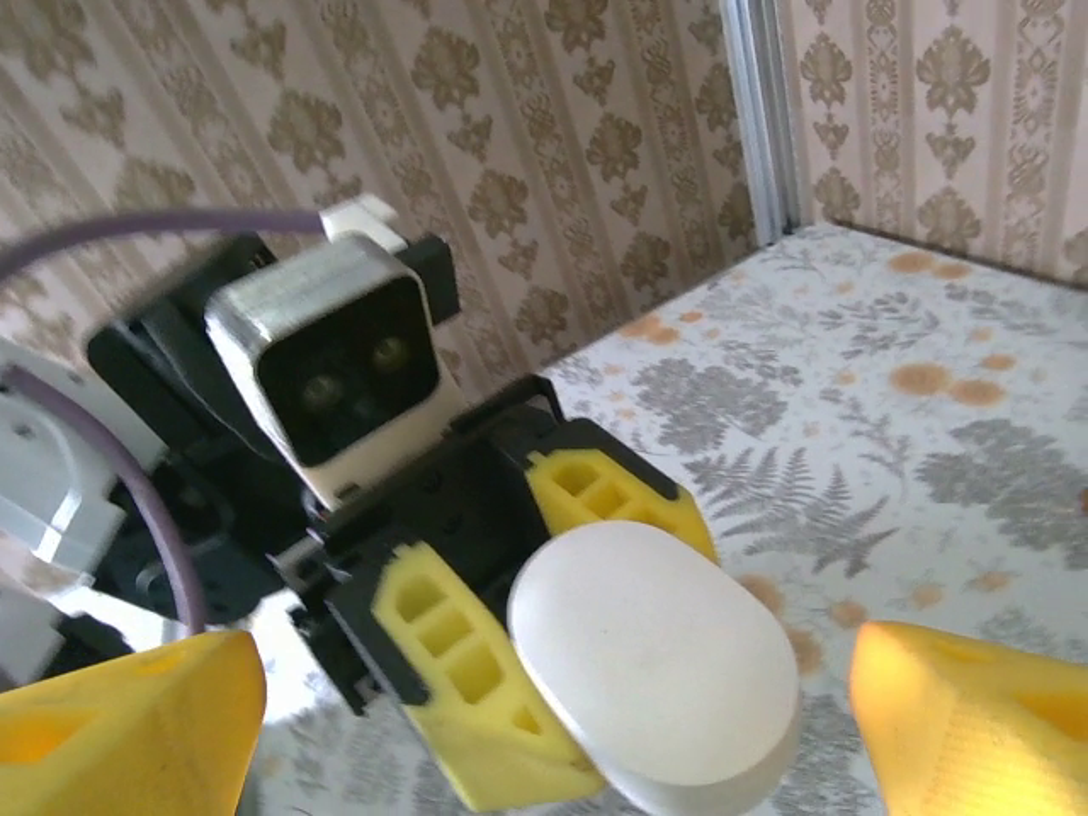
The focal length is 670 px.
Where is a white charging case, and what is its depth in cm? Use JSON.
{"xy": [667, 670], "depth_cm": 11.0}
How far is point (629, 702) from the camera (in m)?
0.11
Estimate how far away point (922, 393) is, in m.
0.50
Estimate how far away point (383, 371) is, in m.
0.15
